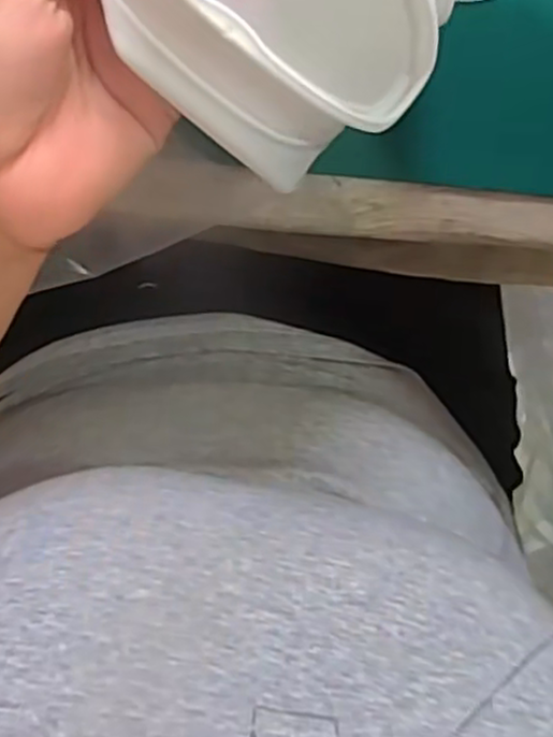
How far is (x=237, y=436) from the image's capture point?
0.34m

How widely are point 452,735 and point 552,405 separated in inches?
29.05

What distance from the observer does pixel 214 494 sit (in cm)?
27.0

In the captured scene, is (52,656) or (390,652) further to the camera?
(390,652)

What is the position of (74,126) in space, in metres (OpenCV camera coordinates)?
(-0.061, -0.073, 0.227)

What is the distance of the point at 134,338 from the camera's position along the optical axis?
39.1 cm

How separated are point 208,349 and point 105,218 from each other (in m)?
0.11

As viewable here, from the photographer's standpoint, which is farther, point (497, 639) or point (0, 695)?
point (497, 639)

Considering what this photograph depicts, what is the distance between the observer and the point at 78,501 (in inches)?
10.07

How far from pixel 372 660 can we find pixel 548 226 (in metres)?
0.17

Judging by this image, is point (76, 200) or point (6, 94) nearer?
point (6, 94)

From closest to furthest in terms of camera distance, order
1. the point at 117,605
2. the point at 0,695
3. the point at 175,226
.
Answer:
the point at 0,695, the point at 117,605, the point at 175,226

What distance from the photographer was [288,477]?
323 mm

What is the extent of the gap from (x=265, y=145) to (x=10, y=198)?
0.08 m

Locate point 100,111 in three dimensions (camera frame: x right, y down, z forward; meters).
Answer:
(-0.056, -0.081, 0.236)

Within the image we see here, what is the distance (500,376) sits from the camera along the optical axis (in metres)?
0.53

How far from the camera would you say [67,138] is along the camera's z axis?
22.4cm

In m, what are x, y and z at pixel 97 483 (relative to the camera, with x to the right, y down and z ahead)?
(-0.059, 0.036, 0.265)

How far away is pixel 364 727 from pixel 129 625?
65mm

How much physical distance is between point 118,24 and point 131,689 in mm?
180

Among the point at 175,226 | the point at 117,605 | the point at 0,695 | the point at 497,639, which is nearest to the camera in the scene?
the point at 0,695

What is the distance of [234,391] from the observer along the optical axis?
0.36m

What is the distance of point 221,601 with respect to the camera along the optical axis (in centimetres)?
23.5
